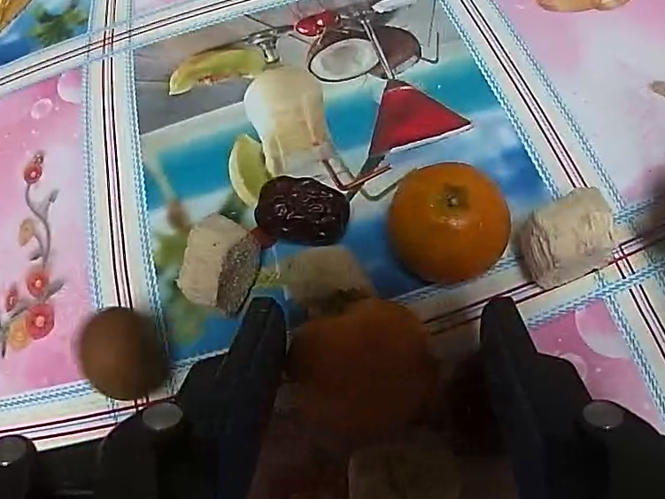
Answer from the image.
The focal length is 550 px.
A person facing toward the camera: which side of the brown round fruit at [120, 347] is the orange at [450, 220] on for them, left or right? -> left
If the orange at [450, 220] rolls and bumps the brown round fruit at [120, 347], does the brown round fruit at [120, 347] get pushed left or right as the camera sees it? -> left
